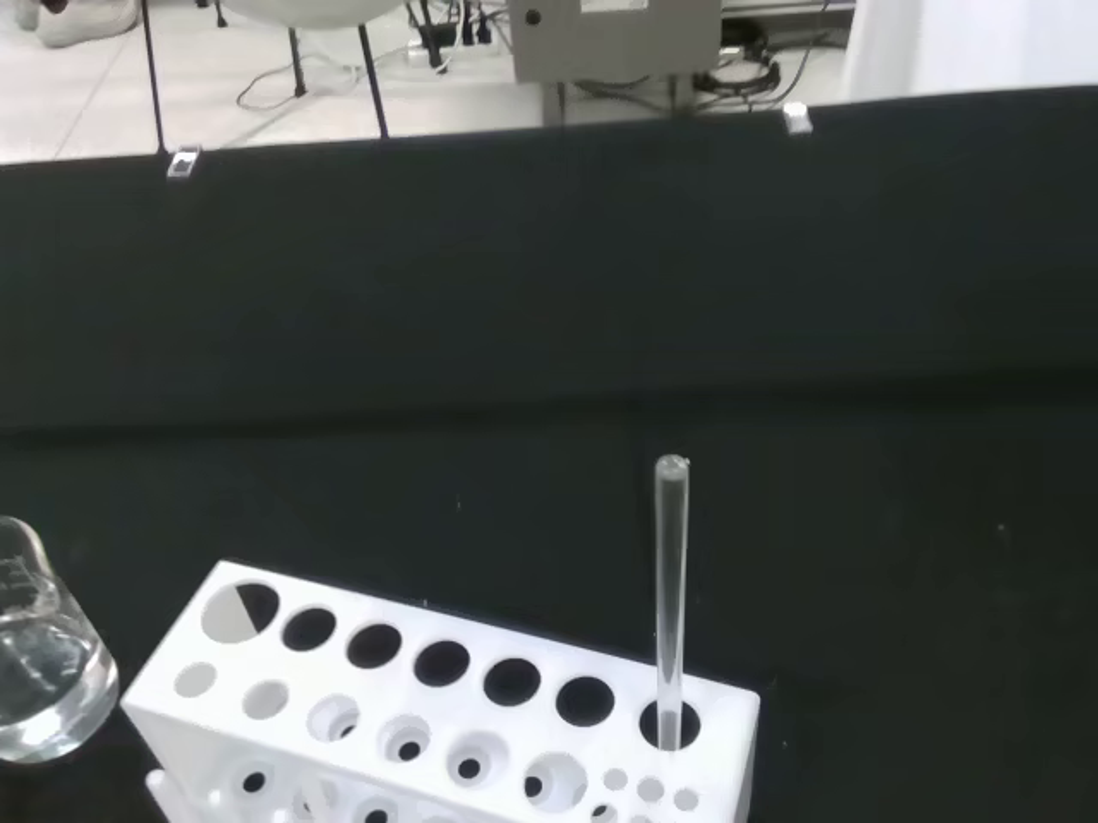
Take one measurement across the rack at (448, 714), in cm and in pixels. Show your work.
Physical size ≈ 23.5 cm
Edge pixels: (126, 692), (755, 692)
Apparent size = 755 - 126 = 629 px
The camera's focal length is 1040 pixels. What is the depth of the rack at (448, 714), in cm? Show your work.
Depth = focal length * physical size / apparent size = 1040 * 23.5 / 629 = 38.9 cm
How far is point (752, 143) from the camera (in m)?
0.828
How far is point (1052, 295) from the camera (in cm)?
66.8
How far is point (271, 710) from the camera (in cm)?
39.9
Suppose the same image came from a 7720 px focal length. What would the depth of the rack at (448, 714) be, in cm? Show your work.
Depth = focal length * physical size / apparent size = 7720 * 23.5 / 629 = 288.4 cm
